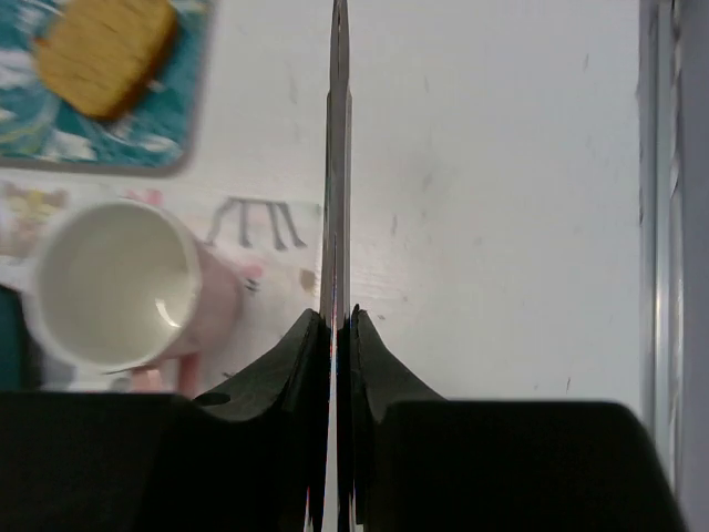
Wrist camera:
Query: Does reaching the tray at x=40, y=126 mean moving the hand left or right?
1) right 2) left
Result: 2)
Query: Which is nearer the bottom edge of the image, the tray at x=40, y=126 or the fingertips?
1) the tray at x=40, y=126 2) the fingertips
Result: 2)
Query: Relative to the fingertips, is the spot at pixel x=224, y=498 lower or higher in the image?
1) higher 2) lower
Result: 2)
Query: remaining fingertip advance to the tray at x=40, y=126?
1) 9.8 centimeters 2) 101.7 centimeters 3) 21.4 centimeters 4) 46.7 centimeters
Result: 3)
